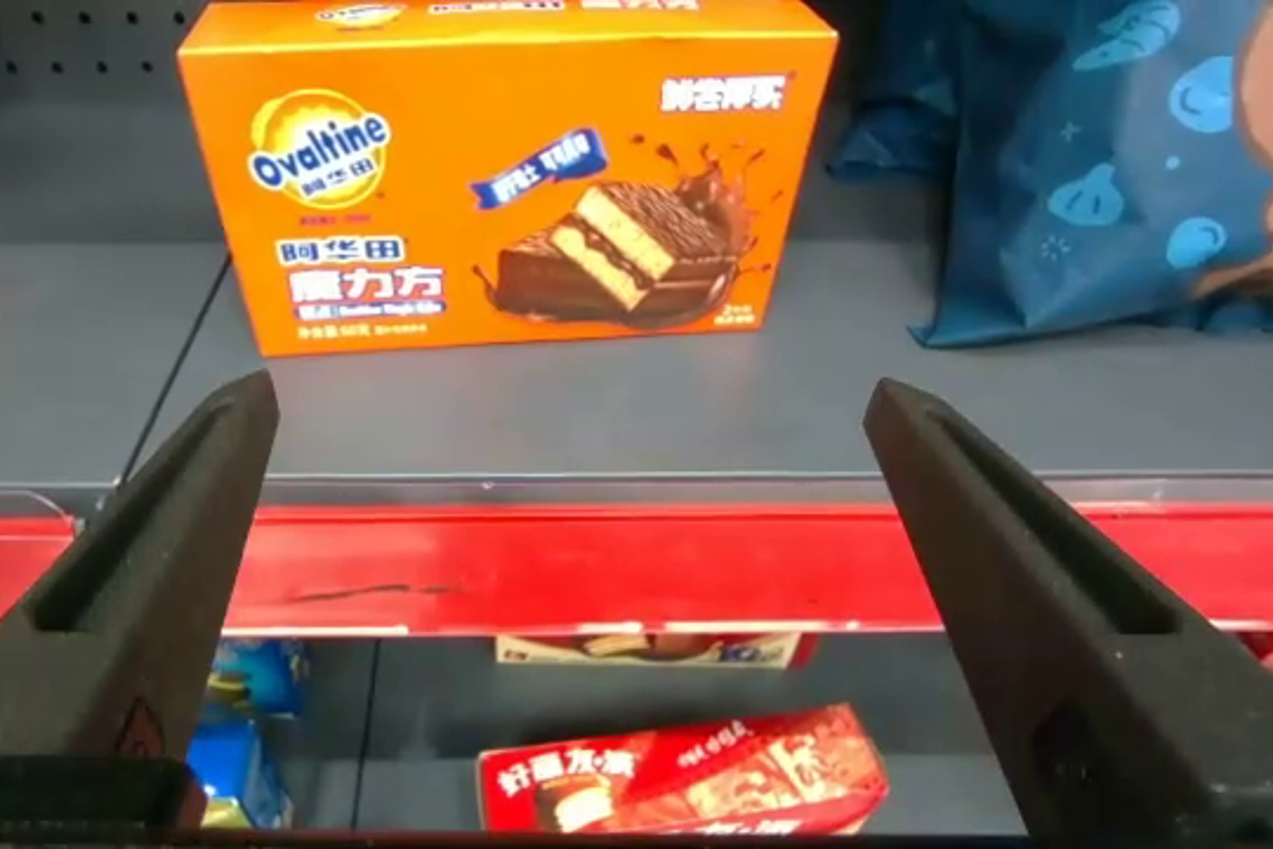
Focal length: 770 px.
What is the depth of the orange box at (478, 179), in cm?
24.4
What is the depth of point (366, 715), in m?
0.61
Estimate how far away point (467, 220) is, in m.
0.24
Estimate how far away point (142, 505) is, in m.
0.09
